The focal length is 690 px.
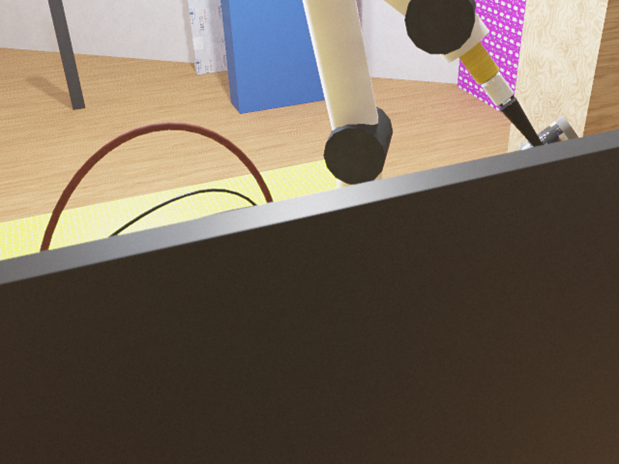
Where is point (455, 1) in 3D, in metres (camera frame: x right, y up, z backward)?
(0.215, 0.341, -1.003)

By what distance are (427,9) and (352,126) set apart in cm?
21.9

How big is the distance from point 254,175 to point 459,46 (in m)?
0.370

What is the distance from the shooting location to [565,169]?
0.385 meters

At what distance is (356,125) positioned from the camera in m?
1.128

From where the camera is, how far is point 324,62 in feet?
3.587

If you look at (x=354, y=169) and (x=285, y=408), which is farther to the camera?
(x=354, y=169)

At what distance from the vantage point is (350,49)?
3.529ft

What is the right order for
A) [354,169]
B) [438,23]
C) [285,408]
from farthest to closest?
[354,169]
[438,23]
[285,408]

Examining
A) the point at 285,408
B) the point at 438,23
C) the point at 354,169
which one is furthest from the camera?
the point at 354,169

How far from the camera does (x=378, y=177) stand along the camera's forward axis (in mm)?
1198

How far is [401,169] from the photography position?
9.516 feet

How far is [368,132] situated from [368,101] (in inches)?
2.09

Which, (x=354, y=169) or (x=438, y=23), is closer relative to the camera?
(x=438, y=23)

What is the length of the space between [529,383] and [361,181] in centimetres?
72.0

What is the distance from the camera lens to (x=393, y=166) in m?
2.927

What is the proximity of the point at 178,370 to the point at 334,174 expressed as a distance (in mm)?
839

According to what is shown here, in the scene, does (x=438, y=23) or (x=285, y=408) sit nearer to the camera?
(x=285, y=408)

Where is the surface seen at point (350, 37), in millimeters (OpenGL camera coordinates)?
(64, 304, -1068)

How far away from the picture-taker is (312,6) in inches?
41.34

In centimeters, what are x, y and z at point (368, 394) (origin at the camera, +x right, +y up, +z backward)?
(3.6, -9.9, -41.7)

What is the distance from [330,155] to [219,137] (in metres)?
0.263

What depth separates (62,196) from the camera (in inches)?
36.12
